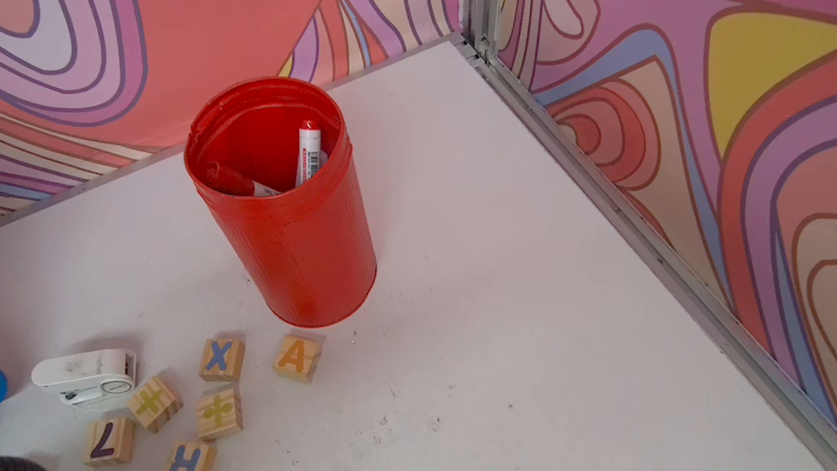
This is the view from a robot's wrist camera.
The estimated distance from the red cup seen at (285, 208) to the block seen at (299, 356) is 0.13 metres.
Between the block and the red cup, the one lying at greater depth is the block.
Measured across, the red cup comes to 0.10 metres.
